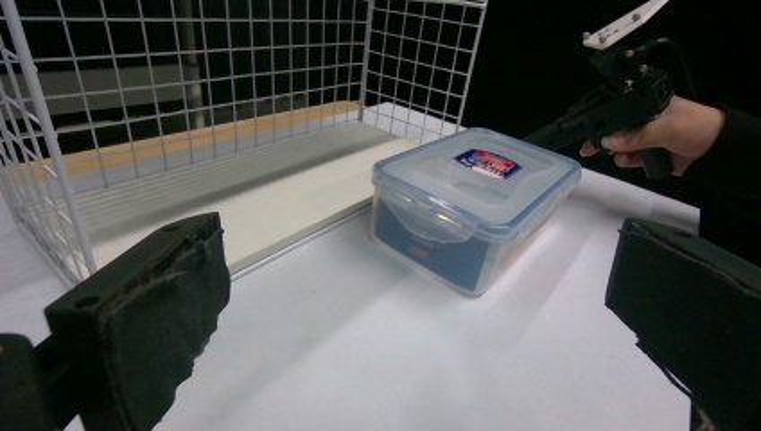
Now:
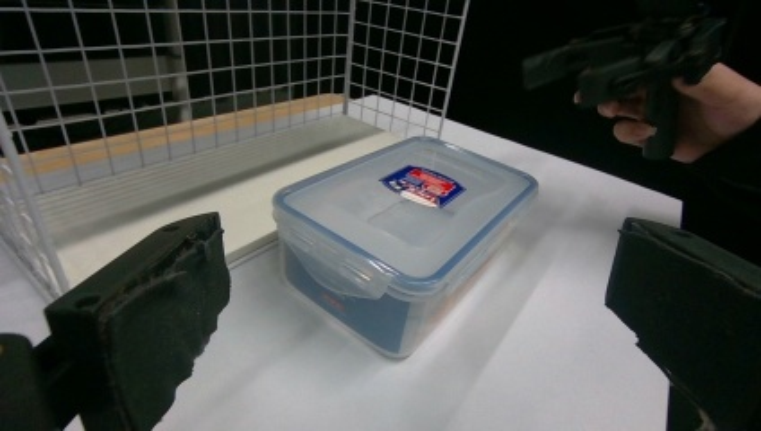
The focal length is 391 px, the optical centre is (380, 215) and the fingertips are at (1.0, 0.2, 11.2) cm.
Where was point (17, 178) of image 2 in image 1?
[60, 178]
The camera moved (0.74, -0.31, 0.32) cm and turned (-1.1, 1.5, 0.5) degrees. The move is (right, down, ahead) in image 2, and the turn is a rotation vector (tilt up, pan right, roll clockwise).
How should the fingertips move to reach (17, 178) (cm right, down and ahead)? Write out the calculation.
In image 1: (60, 178)
Lens distortion: small
Without the rotation = (60, 178) rotated by (1.1, -1.5, -0.5) degrees = (42, 172)
Disparity in x = 42 - 17 = 25 px
Pixels from centre = 42 - 380 = -338 px
Depth = (focal length * move right - pixels from centre * move ahead) / disparity = (391 * 0.74 - (-338) * 0.32) / 25 = (289.34 - (-108.16)) / 25 = 397.5 / 25 = 15.9 cm
Right of the camera = (x - centre x) * depth / focal length = (17 - 380) * 15.9 / 391 = -14.8 cm
Down from the camera = (y - centre y) * depth / focal length = (178 - 215) * 15.9 / 391 = -1.5 cm
Offset = (right, down, depth) - fingertips = (-14.8, -1.5, 15.9) - (1.0, 0.2, 11.2) = (-15.8, -1.7, 4.7) cm
Between the fingers? no
